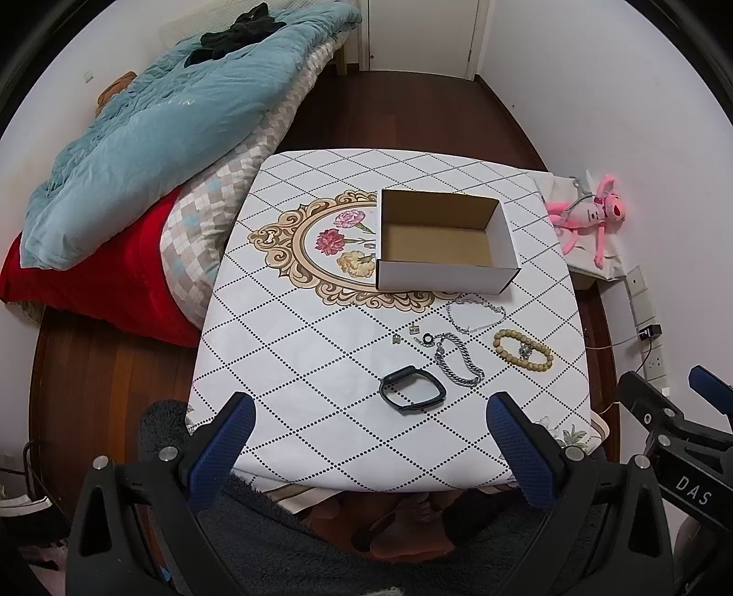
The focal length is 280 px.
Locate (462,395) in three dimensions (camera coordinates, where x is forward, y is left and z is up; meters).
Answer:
(0.319, -0.113, -0.102)

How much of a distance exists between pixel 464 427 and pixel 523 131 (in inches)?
64.25

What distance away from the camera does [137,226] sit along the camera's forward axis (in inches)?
14.02

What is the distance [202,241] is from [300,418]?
337 millimetres

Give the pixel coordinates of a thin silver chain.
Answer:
(476, 314)

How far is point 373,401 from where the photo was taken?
0.318m

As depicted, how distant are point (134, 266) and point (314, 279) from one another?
13.92 inches

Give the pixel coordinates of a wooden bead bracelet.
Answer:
(522, 353)

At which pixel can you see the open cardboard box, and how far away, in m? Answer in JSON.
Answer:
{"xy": [442, 241], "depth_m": 0.403}

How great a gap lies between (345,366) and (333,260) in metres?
0.153

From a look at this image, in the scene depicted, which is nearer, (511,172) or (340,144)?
(511,172)

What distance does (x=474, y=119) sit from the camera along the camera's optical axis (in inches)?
52.17

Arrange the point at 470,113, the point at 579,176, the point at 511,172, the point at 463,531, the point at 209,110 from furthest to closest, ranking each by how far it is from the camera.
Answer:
1. the point at 470,113
2. the point at 579,176
3. the point at 511,172
4. the point at 209,110
5. the point at 463,531

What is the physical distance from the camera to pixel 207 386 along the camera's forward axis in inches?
12.58

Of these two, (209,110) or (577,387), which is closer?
(577,387)

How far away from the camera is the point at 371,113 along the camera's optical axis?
4.294ft

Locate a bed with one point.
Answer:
[137,138]

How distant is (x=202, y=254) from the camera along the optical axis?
0.409 meters

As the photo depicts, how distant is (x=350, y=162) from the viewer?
18.90 inches

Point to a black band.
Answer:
(412,392)

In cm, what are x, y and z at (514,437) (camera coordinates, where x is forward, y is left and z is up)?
(8.4, -5.2, -4.5)

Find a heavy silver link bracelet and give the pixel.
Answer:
(458, 360)

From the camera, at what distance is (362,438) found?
0.987 feet
